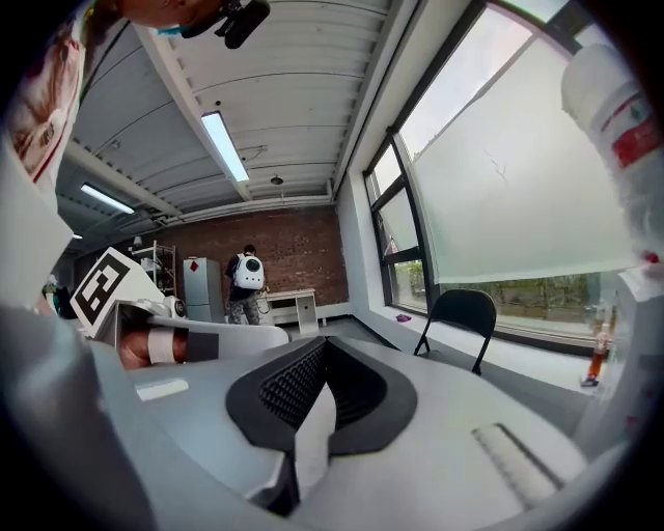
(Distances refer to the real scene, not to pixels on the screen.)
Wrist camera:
| d(the point at (198, 190), the point at (302, 188)) | 2.05 m |
| depth of the point at (368, 175) | 2.28 m |
| estimated depth of the point at (302, 188) | 3.05 m |
| the point at (260, 221) depth from viewpoint | 3.07 m |
